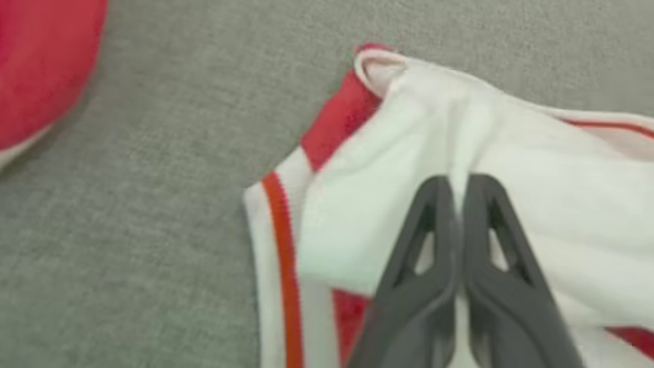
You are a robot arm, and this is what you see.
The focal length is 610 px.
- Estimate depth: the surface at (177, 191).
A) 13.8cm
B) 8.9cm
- A
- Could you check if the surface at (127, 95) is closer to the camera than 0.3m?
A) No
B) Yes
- B
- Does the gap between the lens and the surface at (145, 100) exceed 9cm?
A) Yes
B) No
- A
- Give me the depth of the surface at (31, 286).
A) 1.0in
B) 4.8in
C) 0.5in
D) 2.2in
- B
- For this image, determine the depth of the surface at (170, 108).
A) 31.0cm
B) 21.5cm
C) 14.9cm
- C
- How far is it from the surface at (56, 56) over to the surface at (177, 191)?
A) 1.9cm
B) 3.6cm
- B
